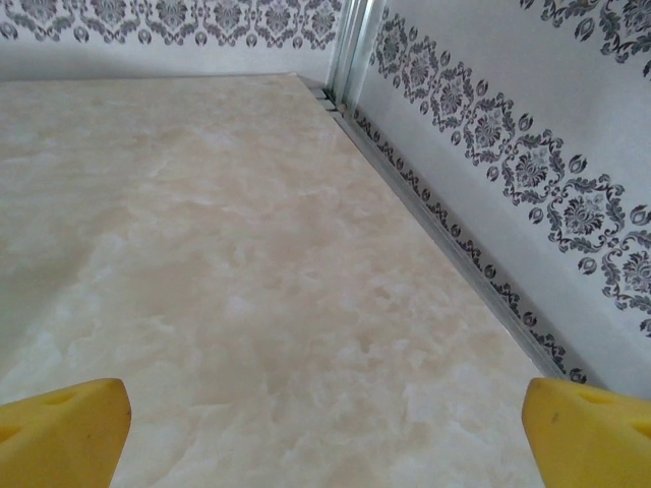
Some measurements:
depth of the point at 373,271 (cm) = 32.5
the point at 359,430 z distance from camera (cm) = 23.7
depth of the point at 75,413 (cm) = 7.4
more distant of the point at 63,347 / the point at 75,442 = point at 63,347
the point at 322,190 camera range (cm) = 38.3
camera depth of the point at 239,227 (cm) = 32.7
